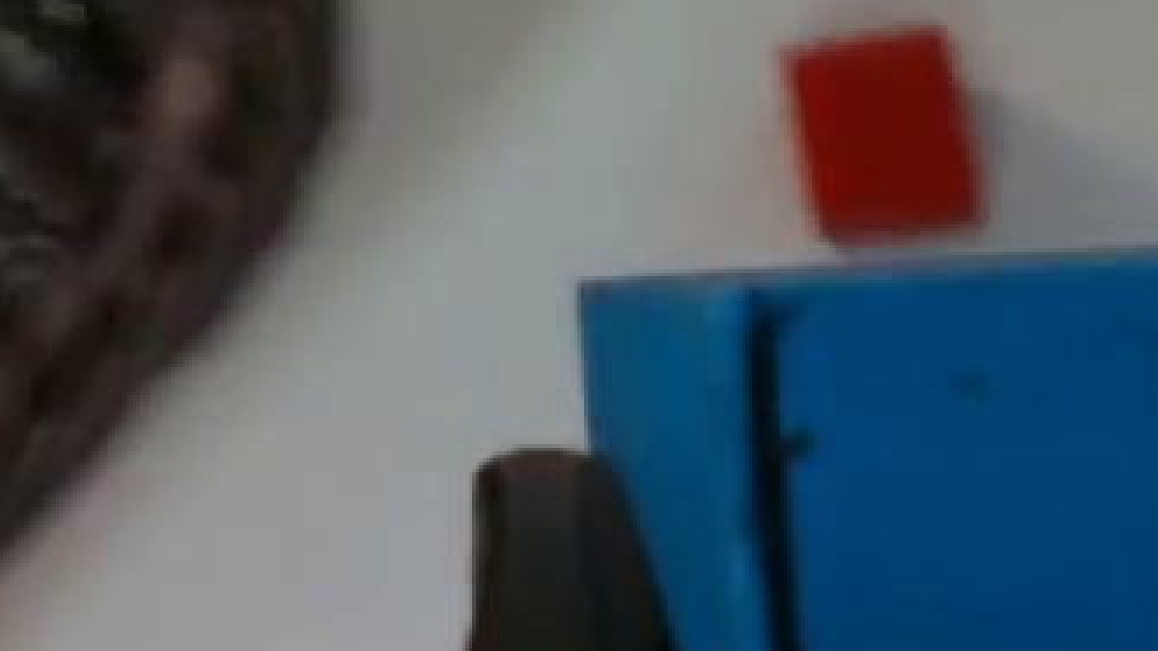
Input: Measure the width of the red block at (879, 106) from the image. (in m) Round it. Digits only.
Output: 0.03
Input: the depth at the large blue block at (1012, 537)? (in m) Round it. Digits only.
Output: 0.09
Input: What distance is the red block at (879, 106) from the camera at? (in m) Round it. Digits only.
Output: 0.38
